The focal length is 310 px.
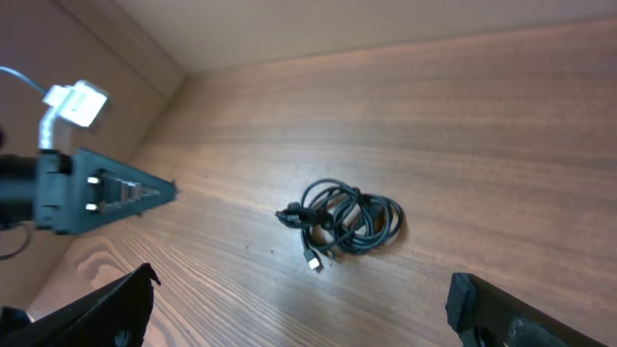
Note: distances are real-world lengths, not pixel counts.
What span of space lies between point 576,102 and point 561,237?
178 mm

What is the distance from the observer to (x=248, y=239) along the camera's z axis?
1.731ft

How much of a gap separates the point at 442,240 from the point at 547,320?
334 millimetres

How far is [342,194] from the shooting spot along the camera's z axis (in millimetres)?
465

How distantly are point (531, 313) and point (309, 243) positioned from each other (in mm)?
394

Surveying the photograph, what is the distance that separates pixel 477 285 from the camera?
84mm

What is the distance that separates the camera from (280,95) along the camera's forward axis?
0.701m

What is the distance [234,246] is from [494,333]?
0.497 meters

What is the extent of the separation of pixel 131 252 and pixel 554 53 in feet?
2.741

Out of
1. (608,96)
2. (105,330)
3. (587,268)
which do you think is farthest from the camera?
(608,96)

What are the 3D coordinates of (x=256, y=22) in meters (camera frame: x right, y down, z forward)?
(-0.109, -0.339, 0.702)

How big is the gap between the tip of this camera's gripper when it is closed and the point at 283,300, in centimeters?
37.3

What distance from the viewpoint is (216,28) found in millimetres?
776

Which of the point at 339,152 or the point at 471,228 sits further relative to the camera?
the point at 339,152

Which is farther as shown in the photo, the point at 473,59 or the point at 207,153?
the point at 207,153

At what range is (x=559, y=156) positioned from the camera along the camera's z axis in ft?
1.171

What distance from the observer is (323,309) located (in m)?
0.403

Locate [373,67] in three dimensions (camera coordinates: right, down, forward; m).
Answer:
(0.130, -0.200, 0.595)

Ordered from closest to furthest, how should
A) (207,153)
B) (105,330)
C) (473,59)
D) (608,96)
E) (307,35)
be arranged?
(105,330) < (608,96) < (473,59) < (307,35) < (207,153)

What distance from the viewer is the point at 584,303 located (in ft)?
0.934

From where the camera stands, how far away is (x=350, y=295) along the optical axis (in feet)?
1.296

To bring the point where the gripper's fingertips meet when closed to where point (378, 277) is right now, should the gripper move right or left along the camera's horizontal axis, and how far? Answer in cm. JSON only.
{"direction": "right", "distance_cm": 9.1}

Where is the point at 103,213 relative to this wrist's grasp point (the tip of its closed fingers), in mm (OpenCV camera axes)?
(-159, -3, 151)

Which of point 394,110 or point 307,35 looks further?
point 307,35

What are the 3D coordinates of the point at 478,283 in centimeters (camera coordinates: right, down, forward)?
(4.7, 3.0, 8.4)

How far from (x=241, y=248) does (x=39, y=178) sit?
32.4 centimetres

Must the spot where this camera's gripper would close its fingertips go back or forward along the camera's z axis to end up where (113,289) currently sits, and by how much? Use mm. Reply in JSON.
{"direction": "back", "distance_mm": 19}
